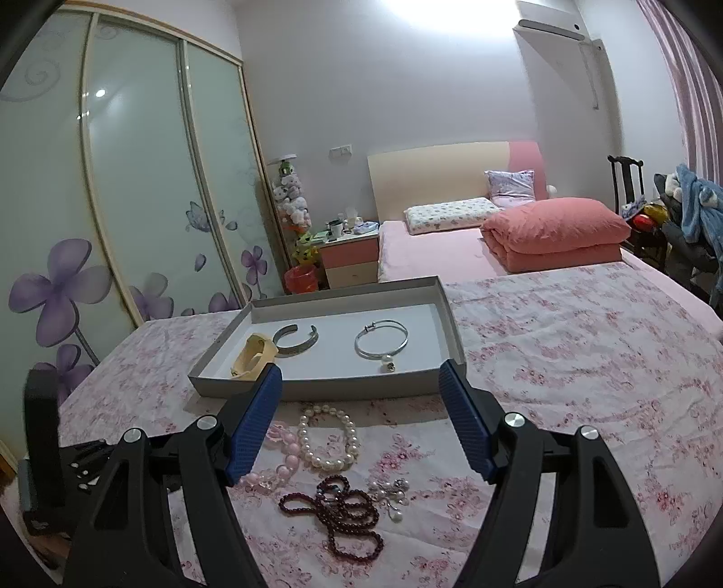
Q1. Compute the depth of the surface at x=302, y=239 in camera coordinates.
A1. 84.8 inches.

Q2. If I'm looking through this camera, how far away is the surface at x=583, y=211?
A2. 36.2 inches.

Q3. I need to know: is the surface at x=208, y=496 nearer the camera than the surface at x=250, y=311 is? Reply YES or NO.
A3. YES.

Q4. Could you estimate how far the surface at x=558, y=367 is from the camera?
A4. 9.1 inches.

